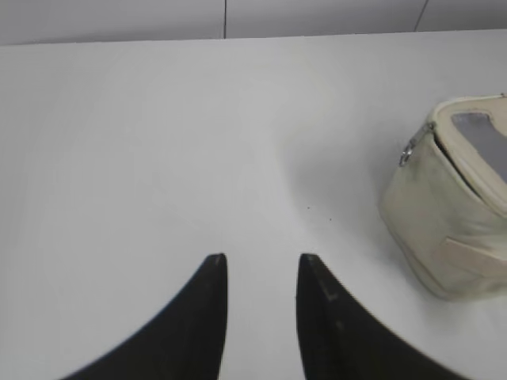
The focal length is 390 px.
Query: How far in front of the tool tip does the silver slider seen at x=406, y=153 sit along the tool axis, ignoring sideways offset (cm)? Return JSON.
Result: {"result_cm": 26.2}
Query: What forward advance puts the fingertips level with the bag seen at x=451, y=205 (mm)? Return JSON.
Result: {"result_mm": 202}
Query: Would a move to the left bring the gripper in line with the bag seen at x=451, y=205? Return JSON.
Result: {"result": false}
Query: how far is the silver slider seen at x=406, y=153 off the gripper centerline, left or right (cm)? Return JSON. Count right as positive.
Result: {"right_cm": 14.4}
